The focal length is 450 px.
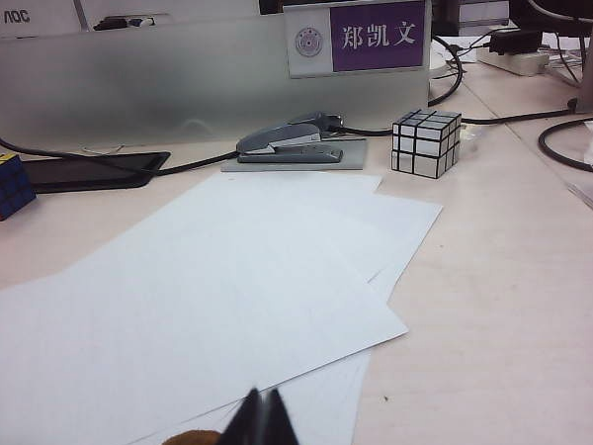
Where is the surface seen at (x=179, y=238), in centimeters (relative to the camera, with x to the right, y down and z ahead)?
(-11.5, 1.6, 44.3)

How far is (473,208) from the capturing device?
17.15 inches

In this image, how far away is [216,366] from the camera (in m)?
0.298

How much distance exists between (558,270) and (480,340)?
4.12 inches

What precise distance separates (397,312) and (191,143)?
46.5cm

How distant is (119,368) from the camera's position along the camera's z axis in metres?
0.306

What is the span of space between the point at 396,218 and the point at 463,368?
0.600 feet

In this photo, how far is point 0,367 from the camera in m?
0.319

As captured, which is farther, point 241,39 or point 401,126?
point 241,39

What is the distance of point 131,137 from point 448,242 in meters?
0.513

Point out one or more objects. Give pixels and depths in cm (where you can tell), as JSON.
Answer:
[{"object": "silver mirror cube", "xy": [426, 140]}, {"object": "grey stapler", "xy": [285, 142], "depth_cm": 56.3}]

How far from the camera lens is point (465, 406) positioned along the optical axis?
0.254 metres

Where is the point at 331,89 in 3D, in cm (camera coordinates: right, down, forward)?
(4.9, -18.5, 62.4)

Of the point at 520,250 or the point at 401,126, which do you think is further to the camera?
the point at 401,126

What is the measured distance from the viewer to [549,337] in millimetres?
289

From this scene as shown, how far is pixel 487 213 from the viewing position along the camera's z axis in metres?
0.426

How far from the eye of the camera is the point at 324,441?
0.804 ft

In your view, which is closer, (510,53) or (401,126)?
(401,126)
